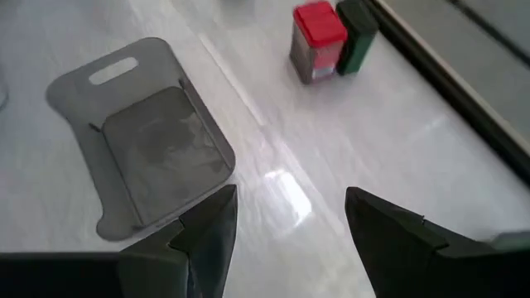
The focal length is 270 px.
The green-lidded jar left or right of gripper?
Right.
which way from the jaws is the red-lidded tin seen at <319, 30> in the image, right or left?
Right.
